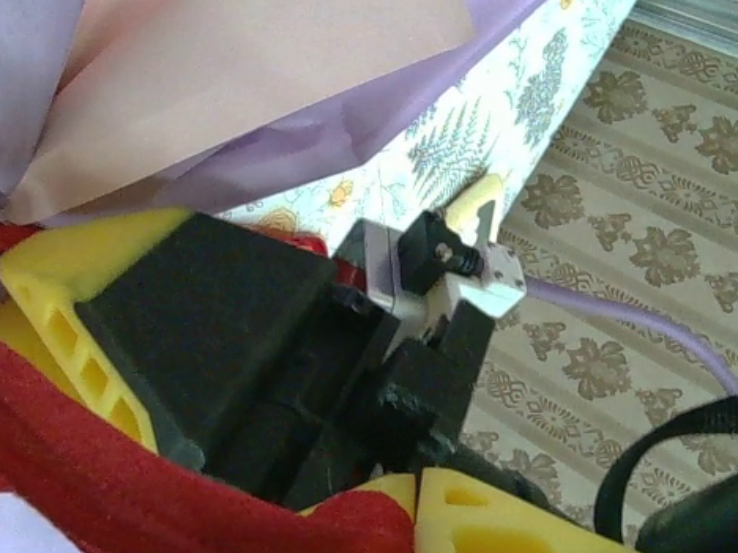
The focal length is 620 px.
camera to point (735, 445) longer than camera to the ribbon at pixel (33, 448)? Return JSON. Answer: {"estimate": true}
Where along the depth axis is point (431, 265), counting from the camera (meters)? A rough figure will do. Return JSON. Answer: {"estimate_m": 0.19}
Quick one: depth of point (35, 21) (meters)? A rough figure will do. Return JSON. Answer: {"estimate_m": 0.13}
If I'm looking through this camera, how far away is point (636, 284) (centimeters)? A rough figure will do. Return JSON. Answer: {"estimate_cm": 65}
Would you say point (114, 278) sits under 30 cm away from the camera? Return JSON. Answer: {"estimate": true}
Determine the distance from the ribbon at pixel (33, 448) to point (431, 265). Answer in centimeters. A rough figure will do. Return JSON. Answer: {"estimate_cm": 13}
